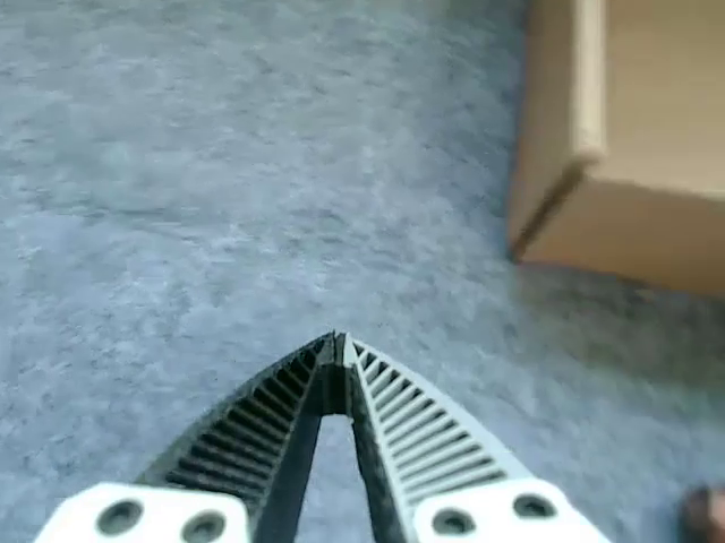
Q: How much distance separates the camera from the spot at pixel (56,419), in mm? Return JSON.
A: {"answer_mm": 169}
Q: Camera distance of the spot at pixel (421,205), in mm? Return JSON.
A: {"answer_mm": 200}
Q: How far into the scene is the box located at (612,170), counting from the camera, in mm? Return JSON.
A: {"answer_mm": 133}
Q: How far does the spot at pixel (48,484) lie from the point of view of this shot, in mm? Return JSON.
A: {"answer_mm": 161}
